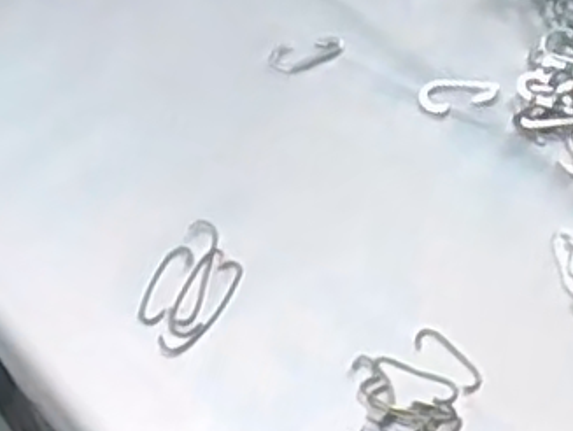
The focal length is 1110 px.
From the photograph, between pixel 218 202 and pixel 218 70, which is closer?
pixel 218 202

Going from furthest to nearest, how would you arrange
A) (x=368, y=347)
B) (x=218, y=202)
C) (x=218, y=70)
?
(x=218, y=70) > (x=218, y=202) > (x=368, y=347)

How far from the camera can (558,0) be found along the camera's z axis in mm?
572

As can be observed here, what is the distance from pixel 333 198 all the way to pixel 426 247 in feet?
0.165

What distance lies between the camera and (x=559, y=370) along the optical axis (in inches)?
17.52

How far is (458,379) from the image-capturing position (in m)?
0.447

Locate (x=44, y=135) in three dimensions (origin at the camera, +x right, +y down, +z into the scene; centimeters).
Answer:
(-11.7, -3.8, 55.0)

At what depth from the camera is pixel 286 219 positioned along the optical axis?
1.660ft

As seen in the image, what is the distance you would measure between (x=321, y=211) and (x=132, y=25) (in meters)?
0.162

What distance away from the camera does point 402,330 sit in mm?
464

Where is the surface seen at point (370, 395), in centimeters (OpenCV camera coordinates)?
(3.4, 7.2, 44.5)

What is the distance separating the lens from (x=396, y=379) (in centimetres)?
44.9

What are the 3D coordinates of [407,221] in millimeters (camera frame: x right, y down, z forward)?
(54, 3, 502)

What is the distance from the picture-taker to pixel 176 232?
1.652 feet

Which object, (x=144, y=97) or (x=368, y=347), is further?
(x=144, y=97)

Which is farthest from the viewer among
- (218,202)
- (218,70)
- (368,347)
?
(218,70)

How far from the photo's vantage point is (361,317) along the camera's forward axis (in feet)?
1.541

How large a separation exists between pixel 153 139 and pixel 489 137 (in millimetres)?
160

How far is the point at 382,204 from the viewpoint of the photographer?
20.03 inches

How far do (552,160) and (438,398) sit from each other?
0.441ft

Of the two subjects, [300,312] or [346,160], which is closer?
[300,312]

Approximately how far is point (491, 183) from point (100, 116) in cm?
19.3

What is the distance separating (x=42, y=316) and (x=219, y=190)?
0.100 m
